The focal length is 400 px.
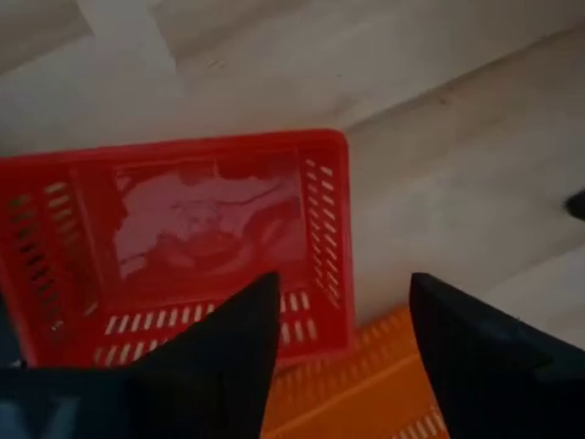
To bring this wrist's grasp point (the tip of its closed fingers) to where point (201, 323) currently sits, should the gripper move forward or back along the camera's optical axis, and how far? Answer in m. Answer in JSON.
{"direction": "back", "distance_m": 0.035}

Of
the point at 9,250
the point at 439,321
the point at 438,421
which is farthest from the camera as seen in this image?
the point at 438,421

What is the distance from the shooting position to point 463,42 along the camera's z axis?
206mm

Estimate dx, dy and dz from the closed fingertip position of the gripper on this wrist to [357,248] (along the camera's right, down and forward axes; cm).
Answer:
(2.3, -0.3, 12.9)

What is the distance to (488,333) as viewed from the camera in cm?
6.8

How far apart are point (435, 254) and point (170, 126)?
0.173 m

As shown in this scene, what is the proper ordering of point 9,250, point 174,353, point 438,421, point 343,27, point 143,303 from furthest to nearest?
point 438,421 → point 143,303 → point 343,27 → point 9,250 → point 174,353

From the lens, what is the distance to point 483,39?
207mm

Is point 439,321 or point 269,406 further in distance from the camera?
point 269,406

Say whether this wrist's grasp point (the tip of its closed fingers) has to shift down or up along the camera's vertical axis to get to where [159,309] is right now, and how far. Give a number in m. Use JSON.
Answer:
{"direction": "down", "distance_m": 0.032}

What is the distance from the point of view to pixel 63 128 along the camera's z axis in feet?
0.656

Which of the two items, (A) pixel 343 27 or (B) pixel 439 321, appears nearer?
(B) pixel 439 321

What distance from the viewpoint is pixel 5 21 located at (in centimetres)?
18.3

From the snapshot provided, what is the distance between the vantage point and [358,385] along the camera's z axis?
0.708ft

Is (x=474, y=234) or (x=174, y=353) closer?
(x=174, y=353)

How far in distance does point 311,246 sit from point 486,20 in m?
0.155

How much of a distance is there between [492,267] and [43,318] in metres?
0.256

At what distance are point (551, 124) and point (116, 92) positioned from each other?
24.2 cm

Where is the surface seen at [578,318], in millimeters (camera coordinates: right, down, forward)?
(209, 73, 274)

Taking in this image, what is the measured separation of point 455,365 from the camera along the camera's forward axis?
0.078m

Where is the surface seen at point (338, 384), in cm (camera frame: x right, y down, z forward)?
(2.6, 9.5, 22.4)

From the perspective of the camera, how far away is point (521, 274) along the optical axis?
10.09 inches

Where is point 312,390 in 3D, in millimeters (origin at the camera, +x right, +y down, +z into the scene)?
(12, 101, 230)

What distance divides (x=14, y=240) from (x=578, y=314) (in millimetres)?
346

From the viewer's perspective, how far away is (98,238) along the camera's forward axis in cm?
21.8

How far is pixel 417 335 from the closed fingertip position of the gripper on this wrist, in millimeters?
21

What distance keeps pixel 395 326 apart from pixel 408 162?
3.98 inches
